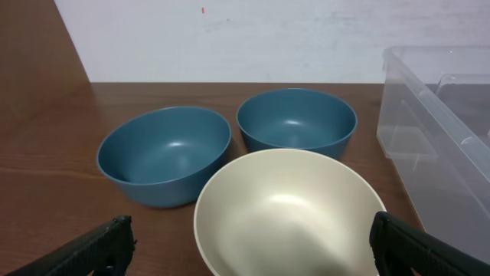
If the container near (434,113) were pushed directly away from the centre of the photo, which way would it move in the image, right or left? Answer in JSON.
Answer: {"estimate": "right"}
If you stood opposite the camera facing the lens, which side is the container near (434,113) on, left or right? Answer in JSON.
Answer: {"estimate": "left"}
